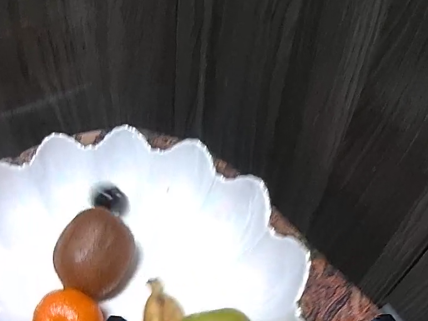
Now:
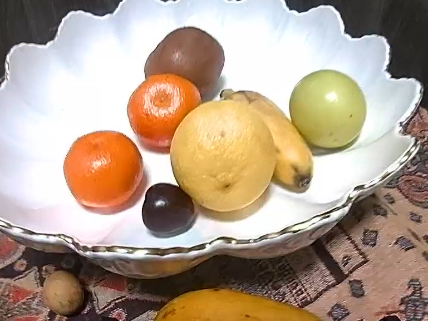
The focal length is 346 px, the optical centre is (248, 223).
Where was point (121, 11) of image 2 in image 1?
[39, 159]
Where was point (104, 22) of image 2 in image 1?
[22, 173]
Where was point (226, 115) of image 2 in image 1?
out of view
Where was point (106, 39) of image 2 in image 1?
[26, 194]
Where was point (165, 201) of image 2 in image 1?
out of view
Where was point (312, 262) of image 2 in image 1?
out of view
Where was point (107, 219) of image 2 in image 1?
out of view
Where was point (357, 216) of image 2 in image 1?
out of view
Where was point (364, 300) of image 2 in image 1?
out of view
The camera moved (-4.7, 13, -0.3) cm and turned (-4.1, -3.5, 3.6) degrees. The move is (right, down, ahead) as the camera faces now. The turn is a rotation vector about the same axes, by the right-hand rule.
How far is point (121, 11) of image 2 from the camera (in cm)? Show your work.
Same point in image 1: (39, 159)
Lens distortion: too large to triangulate
Depth ~ 25.2 cm
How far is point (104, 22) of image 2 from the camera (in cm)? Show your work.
Same point in image 1: (22, 173)
Lens distortion: too large to triangulate
Depth ~ 24.6 cm
